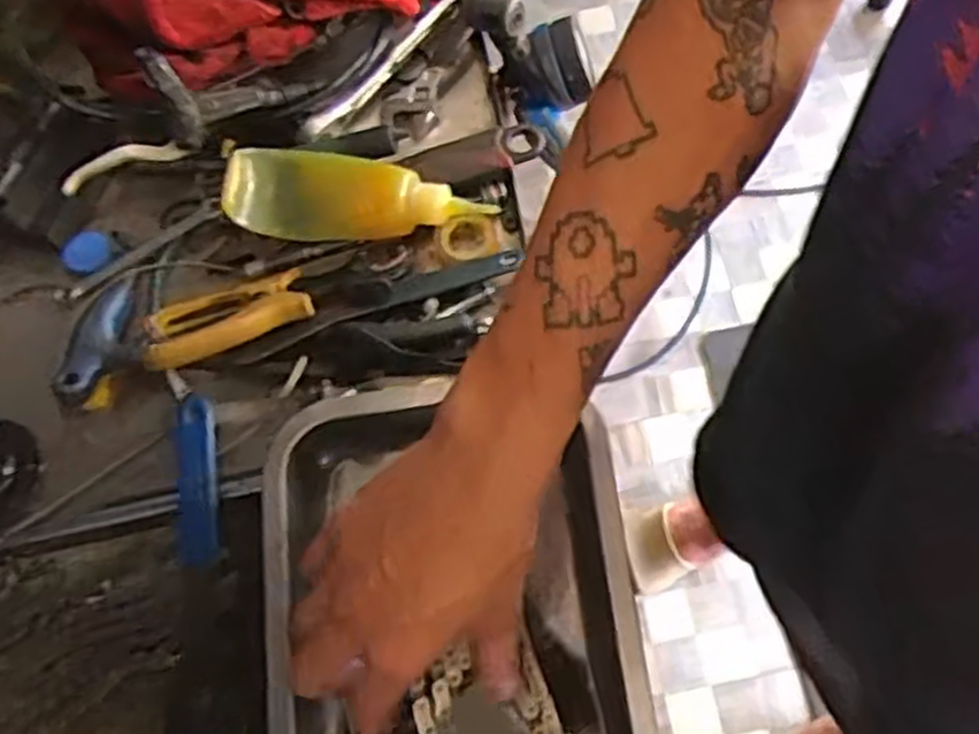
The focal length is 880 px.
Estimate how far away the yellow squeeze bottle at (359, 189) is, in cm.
58.8
